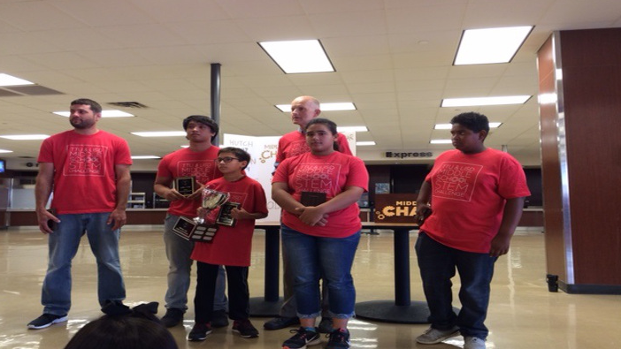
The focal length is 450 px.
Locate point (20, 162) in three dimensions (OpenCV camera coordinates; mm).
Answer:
(-12001, -513, 18781)

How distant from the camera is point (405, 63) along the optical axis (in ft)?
20.1

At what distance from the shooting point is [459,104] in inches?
341

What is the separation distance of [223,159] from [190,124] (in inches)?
16.8

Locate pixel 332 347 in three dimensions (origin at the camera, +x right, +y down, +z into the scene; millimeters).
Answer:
(118, 948, 2487)

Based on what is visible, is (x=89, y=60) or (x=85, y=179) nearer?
(x=85, y=179)

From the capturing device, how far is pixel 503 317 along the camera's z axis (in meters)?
3.42

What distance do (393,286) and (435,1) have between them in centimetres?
284

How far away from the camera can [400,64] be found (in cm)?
620

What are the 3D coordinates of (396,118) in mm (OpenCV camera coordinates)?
(1925, -1244, 10156)

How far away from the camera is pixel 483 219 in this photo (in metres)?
2.56

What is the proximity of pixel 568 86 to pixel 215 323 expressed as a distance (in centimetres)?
422

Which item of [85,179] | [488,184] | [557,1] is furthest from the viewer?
[557,1]

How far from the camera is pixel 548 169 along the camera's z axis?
16.5 feet

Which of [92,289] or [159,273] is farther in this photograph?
[159,273]

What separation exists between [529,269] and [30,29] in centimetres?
674

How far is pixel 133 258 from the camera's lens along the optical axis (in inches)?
286

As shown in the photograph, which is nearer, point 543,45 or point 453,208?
point 453,208

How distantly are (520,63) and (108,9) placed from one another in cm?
508

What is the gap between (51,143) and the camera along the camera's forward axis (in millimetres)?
3136

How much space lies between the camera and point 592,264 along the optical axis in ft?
14.9

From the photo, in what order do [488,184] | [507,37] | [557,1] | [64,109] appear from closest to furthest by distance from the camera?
[488,184], [557,1], [507,37], [64,109]

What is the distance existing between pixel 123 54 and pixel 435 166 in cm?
458
